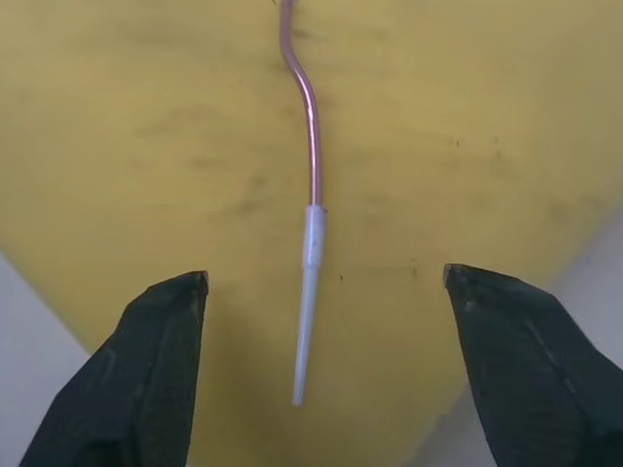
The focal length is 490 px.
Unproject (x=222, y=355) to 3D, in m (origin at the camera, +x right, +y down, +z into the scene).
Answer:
(-0.019, 0.026, 0.106)

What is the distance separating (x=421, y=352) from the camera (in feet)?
0.352

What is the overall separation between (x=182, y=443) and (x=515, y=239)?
0.087 m

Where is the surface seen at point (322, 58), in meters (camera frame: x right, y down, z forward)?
(0.003, -0.050, 0.140)

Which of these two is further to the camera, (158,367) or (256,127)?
(256,127)

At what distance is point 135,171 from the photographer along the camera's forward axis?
0.125 meters

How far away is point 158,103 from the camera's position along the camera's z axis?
133mm

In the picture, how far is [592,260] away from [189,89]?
0.115m

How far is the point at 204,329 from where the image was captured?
0.355 feet

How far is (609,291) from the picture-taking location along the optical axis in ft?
0.414

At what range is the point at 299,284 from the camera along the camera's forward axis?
0.114 m

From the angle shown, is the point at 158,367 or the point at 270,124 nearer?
the point at 158,367

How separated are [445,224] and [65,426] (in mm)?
92

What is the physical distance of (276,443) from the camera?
0.099 meters

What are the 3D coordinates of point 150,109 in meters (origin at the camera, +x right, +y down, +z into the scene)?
(-0.044, -0.034, 0.132)

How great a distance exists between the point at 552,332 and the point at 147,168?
0.098m

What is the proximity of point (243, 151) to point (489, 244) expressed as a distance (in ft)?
0.215

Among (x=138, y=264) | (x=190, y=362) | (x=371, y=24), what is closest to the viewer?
(x=190, y=362)

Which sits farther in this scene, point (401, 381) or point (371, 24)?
point (371, 24)

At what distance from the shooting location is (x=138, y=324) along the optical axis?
77mm

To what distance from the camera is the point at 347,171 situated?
0.126 meters

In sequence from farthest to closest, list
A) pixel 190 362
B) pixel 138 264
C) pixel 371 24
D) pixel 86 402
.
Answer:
1. pixel 371 24
2. pixel 138 264
3. pixel 190 362
4. pixel 86 402

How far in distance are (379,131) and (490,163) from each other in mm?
30
